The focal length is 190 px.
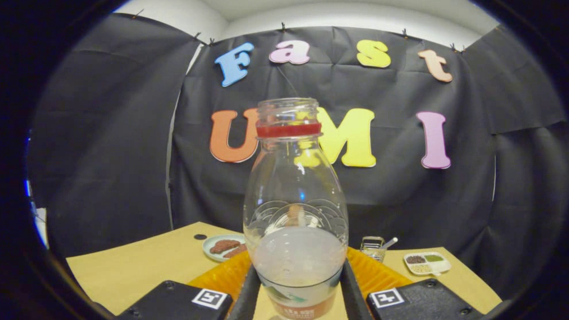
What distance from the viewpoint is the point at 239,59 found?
1.059 meters

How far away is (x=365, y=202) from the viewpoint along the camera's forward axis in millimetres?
660

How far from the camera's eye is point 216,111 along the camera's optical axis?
1.001 metres

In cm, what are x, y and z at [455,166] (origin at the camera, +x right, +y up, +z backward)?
(73.3, -1.0, -56.3)

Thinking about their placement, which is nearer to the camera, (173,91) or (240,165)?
(240,165)

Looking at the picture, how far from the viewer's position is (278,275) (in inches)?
3.33

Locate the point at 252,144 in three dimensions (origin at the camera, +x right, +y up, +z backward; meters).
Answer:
(-0.148, 0.085, -0.875)

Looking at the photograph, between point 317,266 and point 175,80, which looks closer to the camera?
point 317,266

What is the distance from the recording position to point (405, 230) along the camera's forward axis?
594mm

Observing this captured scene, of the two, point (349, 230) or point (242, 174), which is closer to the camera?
point (349, 230)

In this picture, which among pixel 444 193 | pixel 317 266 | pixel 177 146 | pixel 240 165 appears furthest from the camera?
pixel 177 146

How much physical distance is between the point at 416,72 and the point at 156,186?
1598mm

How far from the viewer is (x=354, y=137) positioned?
0.736 meters

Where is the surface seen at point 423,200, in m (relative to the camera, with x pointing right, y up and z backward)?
(0.559, -0.176, -0.593)

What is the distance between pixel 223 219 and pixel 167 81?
1080 millimetres

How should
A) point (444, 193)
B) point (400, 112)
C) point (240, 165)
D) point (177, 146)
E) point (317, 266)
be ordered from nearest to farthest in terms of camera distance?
point (317, 266), point (444, 193), point (400, 112), point (240, 165), point (177, 146)

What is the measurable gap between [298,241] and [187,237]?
741 mm

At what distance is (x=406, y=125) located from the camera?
26.57 inches

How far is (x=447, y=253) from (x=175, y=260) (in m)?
0.926

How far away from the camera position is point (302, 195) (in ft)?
0.278

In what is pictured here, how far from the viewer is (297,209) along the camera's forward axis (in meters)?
0.084

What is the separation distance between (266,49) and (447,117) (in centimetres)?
112.3

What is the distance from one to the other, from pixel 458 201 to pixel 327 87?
2.837 feet
